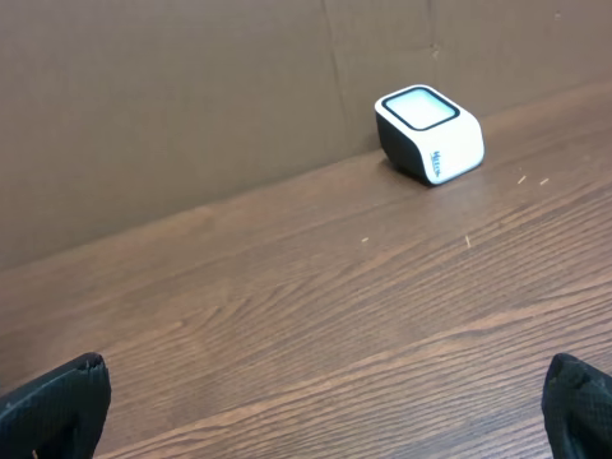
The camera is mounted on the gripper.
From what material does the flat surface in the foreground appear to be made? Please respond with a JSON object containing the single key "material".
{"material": "wood"}
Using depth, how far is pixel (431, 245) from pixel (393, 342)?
Approximately 0.126 meters
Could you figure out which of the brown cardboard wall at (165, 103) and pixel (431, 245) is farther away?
The brown cardboard wall at (165, 103)
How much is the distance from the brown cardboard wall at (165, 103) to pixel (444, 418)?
Approximately 0.510 meters
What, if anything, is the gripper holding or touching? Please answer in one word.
Nothing
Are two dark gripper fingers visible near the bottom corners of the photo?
Yes, a dark gripper finger is visible near each bottom corner.
